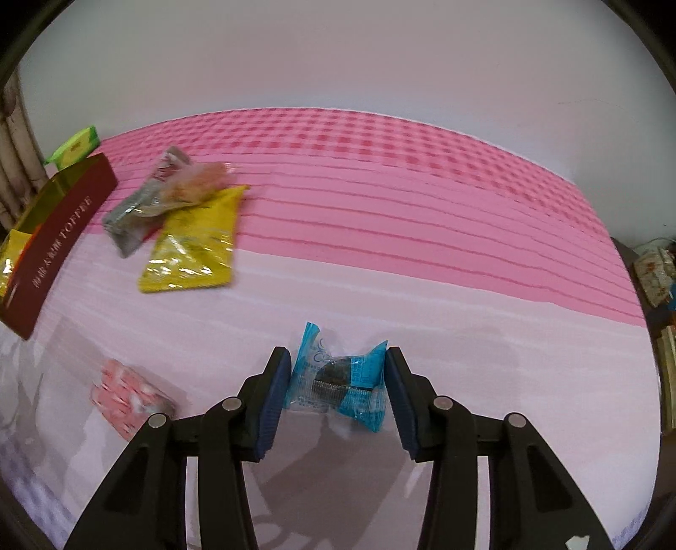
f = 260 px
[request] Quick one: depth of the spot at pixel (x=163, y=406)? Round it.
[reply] 9 cm or so.
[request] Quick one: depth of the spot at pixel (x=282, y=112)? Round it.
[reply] 32 cm or so.
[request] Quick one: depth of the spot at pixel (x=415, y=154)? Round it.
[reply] 25 cm or so.
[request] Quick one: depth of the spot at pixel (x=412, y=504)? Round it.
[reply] 9 cm or so.
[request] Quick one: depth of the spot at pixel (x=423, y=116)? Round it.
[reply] 31 cm or so.
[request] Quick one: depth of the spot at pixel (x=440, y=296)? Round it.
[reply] 15 cm or so.
